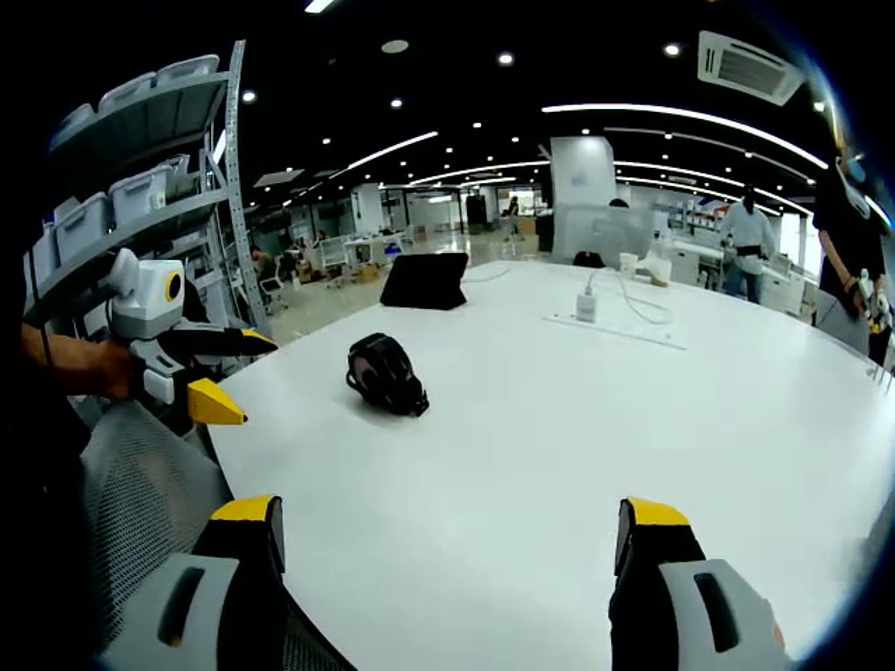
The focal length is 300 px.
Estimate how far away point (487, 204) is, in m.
5.13
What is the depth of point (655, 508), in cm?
8.0
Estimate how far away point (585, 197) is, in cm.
453.1
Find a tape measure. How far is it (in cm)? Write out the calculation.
Location: (385, 375)
Edge pixels: (362, 340), (401, 414)
Size in pixels = √((401 - 362)² + (414 - 340)²) = 84 px
Real size ≈ 9.7 cm
Depth = focal length × real size / size in pixels = 300 × 9.7 / 84 = 34.6 cm
